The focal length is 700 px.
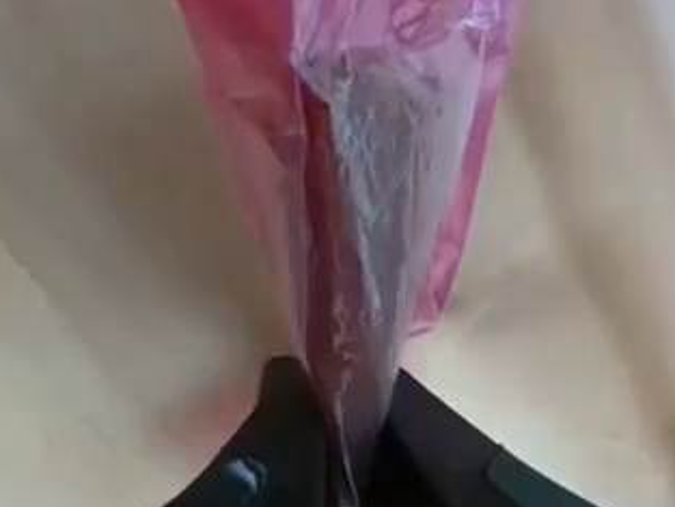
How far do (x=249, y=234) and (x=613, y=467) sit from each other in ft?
0.302

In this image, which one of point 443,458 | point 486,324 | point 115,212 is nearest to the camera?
point 443,458

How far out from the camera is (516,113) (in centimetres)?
10.9

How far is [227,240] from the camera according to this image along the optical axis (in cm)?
10.5

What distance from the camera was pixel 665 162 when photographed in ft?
0.390

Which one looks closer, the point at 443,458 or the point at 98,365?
the point at 443,458

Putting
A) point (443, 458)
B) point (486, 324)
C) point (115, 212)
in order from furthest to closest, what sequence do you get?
point (486, 324), point (115, 212), point (443, 458)

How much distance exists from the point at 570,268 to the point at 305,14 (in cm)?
6.6

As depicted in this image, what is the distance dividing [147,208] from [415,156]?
0.040m

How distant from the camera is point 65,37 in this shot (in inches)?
3.50

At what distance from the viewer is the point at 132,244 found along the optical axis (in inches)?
4.00

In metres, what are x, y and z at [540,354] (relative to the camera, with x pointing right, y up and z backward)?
(0.036, -0.018, -0.129)

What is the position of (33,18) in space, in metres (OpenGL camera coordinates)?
(-0.039, 0.030, -0.087)

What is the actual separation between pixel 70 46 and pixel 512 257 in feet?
0.248

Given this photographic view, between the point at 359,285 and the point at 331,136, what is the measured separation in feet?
0.059

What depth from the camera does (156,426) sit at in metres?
0.117

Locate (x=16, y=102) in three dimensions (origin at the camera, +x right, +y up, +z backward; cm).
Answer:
(-4.2, 2.0, -9.0)

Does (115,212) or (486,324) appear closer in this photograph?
(115,212)

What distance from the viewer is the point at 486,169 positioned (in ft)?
0.368

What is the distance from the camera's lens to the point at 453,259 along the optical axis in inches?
4.61

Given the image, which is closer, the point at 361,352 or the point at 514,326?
the point at 361,352

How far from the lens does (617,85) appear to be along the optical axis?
4.39 inches
